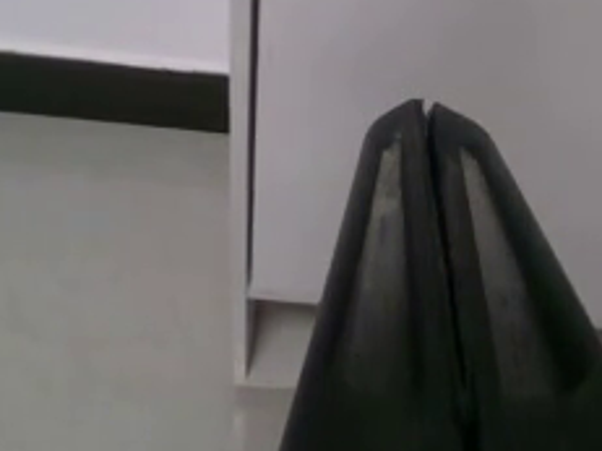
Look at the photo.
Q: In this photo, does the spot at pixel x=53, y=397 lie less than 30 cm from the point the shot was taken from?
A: No.
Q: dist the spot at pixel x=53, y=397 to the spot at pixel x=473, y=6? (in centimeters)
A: I get 31.5 cm.
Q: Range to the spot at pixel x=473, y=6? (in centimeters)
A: Close to 24.9 cm.
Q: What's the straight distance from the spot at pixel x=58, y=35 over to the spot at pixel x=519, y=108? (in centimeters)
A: ~32.4 cm
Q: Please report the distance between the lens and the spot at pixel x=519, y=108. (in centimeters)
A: 28.1 cm from the camera.
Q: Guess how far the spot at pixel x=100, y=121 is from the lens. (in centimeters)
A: Roughly 55.0 cm from the viewpoint.
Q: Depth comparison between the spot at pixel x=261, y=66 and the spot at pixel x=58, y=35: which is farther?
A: The spot at pixel x=58, y=35 is farther.
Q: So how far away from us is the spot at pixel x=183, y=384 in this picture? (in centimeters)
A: Roughly 46.4 cm from the viewpoint.
